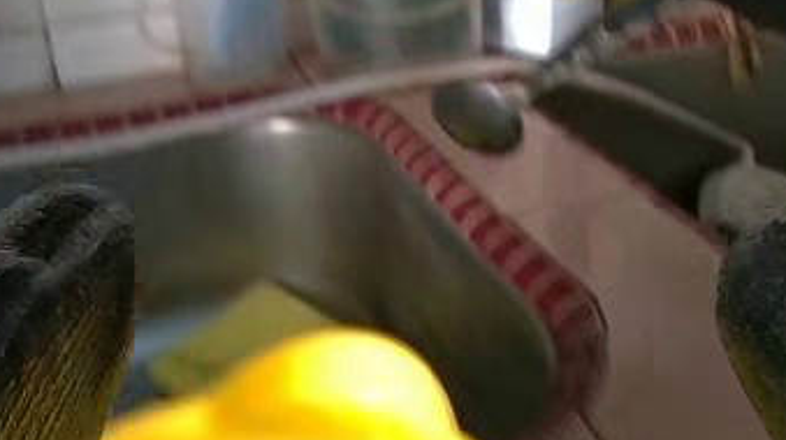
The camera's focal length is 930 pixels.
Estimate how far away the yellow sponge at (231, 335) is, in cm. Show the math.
Physical size ≈ 9.9 cm
Endpoints: (152, 374), (302, 301)
Size in pixels = √((302 − 152)² + (374 − 301)²) = 167 px
Depth = focal length × physical size / size in pixels = 930 × 9.9 / 167 = 55.1 cm
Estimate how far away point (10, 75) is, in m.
0.587
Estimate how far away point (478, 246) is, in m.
0.401
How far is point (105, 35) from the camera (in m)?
0.598
